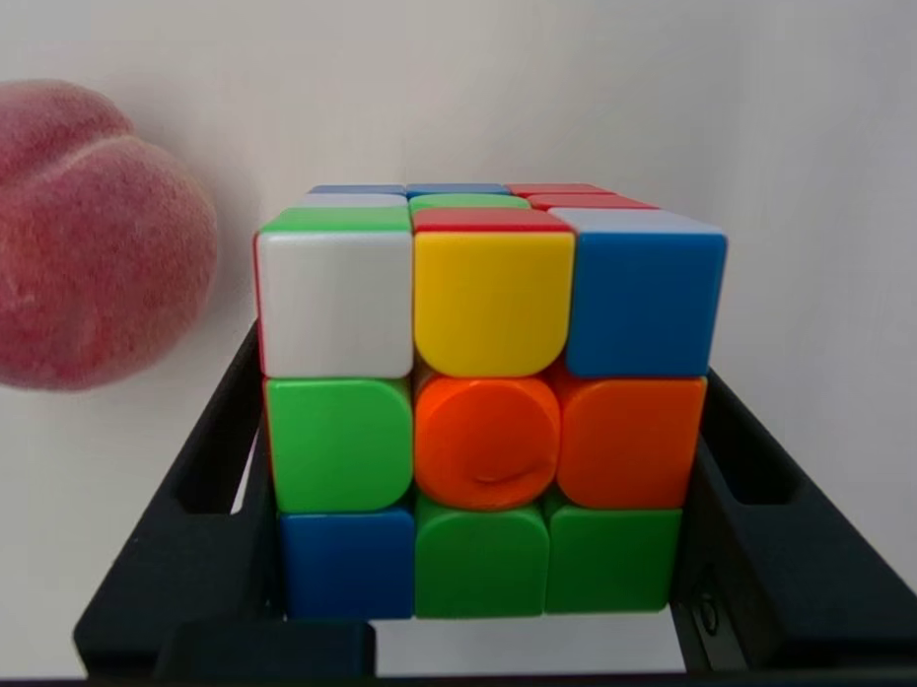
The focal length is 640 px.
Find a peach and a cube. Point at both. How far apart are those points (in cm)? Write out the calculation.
Peach: pixel (44, 230), depth ≈ 12.6 cm
Cube: pixel (649, 251), depth ≈ 7.9 cm
Gap in the image plane ≈ 10.4 cm
Depth gap = 12.6 − 7.9 = 4.7 cm
Straight-line distance = √(gap in the image plane² + depth gap²) = √(10.4² + 4.7²) = 11.4 cm
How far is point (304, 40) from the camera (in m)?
0.178
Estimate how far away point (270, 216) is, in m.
0.190
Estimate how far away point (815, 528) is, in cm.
7.7
